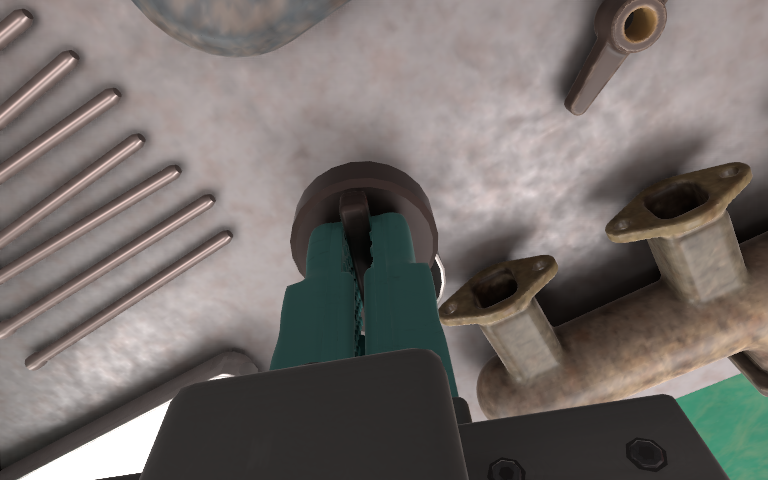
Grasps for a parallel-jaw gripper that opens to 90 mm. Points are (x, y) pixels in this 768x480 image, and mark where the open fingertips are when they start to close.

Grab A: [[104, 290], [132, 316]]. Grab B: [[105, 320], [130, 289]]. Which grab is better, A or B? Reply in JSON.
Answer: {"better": "A", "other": "too_narrow"}

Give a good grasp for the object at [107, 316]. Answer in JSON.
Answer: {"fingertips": [[108, 285], [143, 313]]}

